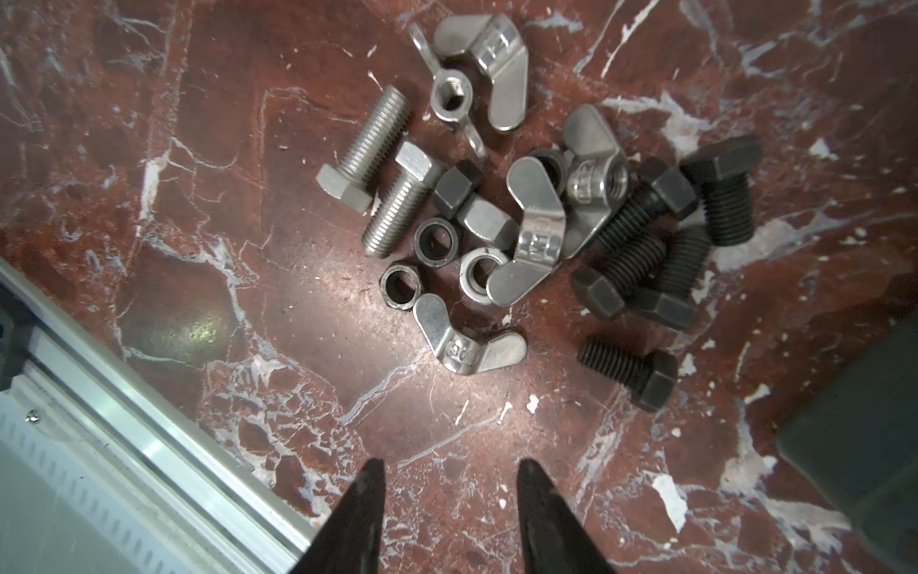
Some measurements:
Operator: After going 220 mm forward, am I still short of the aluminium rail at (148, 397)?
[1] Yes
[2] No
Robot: [2]
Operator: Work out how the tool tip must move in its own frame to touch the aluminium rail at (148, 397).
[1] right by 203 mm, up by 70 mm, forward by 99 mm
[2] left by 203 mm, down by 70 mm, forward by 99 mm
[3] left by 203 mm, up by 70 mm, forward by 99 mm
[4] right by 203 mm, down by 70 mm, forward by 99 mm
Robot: [2]
